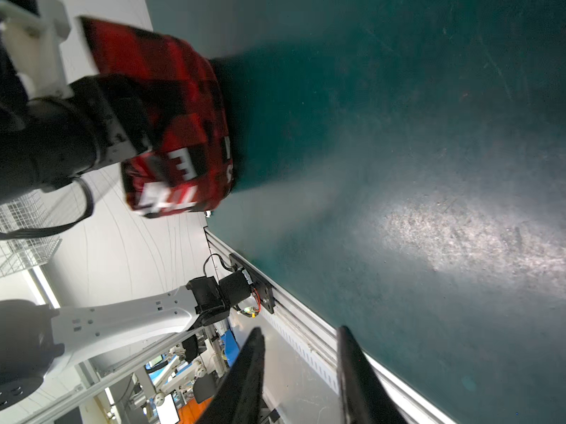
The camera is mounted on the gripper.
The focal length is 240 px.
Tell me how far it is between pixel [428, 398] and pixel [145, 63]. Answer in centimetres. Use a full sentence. Measured in 3D, the distance from pixel [428, 398] to pixel [145, 63] is 45.8 centimetres.
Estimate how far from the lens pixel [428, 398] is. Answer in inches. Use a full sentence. From the viewpoint of this photo, pixel [428, 398] is 9.1 inches away.
